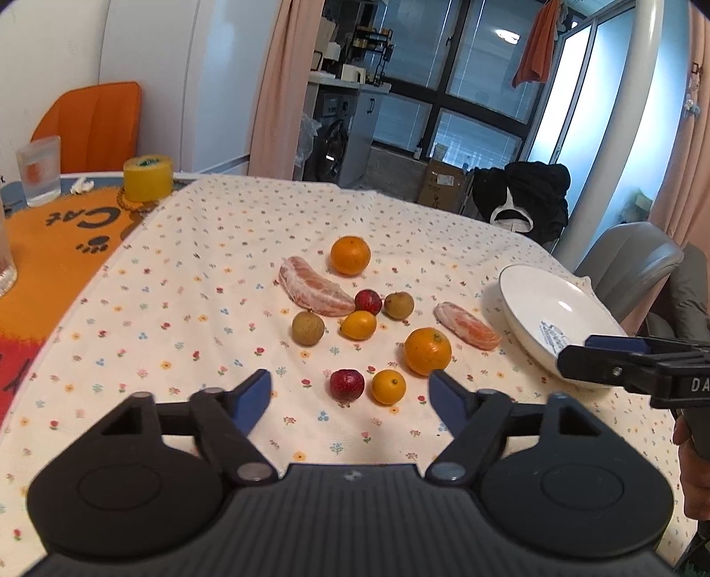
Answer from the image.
<question>Could you estimate how much farther pixel (x=517, y=268) is from the camera than pixel (x=186, y=325)? Answer in cm.</question>
<answer>15</answer>
<question>Estimate the camera's range to pixel (x=150, y=283). Answer in cm.</question>
<answer>27</answer>
<question>Can you tell how far pixel (x=318, y=115) is from the camera? Answer in cm.</question>
<answer>150</answer>
<question>Quick one: depth of pixel (x=401, y=18)? Answer in cm.</question>
<answer>210</answer>
<question>Check: pixel (x=550, y=270) nearer than 30 centimeters to camera? Write 1 for yes and 0 for no.</question>
<answer>0</answer>
<question>What's the distance from my viewpoint to pixel (x=160, y=325)? Answer in cm.</question>
<answer>23</answer>
<question>Give the 3D distance separating pixel (x=550, y=270) and pixel (x=186, y=325). Answer in cm.</question>
<answer>56</answer>
<question>how far is it pixel (x=318, y=115) to pixel (x=517, y=268)
Answer in cm.</question>
<answer>148</answer>
